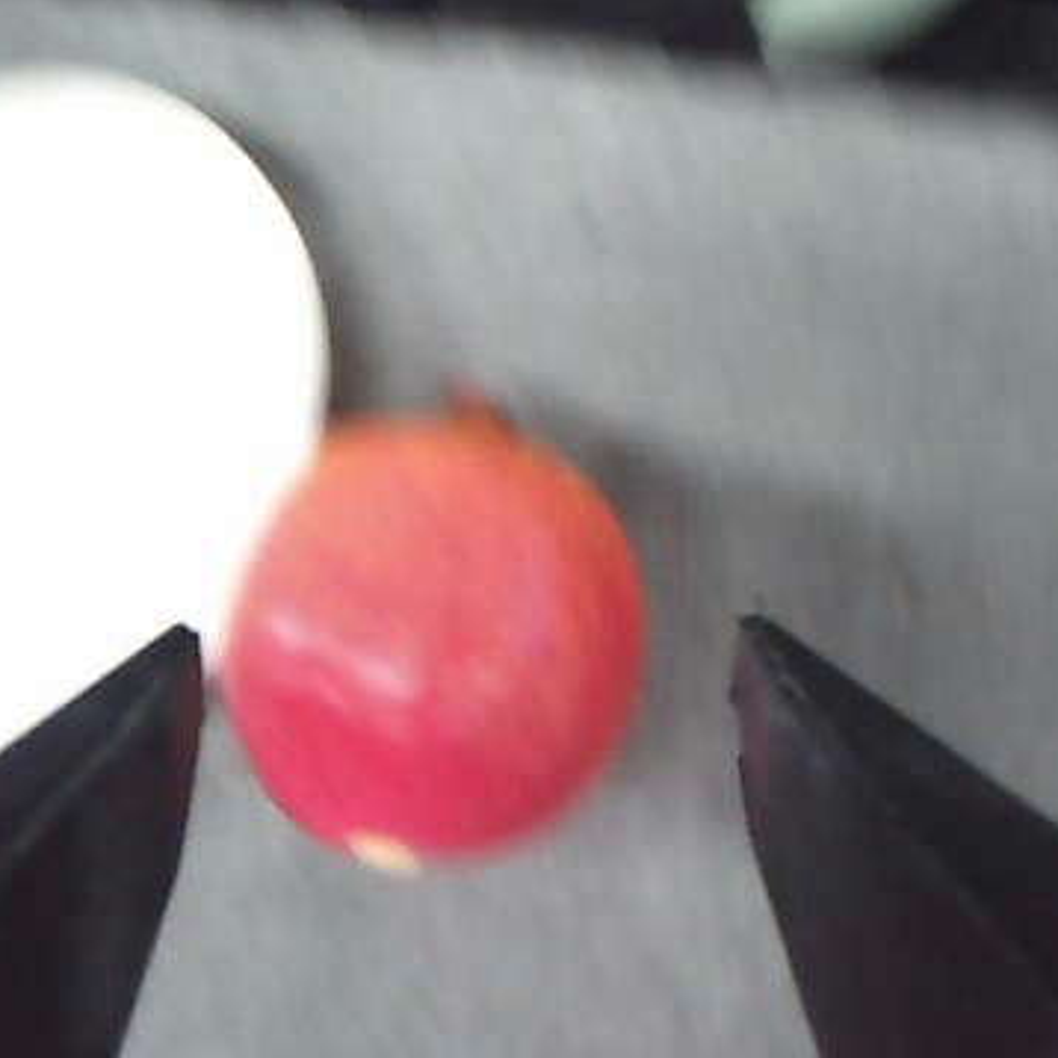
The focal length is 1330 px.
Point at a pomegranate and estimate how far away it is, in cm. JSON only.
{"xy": [432, 630], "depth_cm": 21.0}
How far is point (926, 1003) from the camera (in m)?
0.083
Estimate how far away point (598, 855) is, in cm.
25.6
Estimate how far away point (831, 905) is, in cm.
9.7
